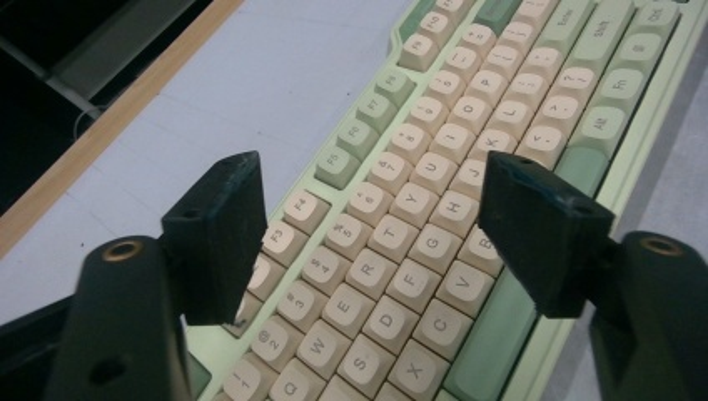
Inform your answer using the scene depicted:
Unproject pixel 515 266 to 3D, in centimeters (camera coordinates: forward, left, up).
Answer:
(9.5, -4.2, -1.7)

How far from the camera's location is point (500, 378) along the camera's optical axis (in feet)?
0.418

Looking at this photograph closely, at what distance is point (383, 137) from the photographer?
0.631 ft

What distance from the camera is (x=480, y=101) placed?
0.181 metres

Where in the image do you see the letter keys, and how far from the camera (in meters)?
(401, 251), 0.159 meters

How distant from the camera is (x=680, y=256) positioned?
0.068m

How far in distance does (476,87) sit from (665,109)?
8.3 cm

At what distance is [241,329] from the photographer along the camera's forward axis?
16.4cm

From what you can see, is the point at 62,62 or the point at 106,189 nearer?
the point at 106,189

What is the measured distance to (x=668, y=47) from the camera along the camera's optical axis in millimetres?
173

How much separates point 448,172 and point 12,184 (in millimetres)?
1722

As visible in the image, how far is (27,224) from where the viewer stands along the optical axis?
0.331 m

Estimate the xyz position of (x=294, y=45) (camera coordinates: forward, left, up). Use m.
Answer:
(0.315, 0.052, 0.135)

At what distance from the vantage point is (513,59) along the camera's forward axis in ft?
0.618

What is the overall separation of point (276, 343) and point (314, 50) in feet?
0.782

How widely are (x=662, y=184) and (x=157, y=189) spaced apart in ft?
1.033

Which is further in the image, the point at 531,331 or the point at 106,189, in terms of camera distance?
the point at 106,189

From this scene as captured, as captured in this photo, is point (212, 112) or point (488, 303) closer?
point (488, 303)
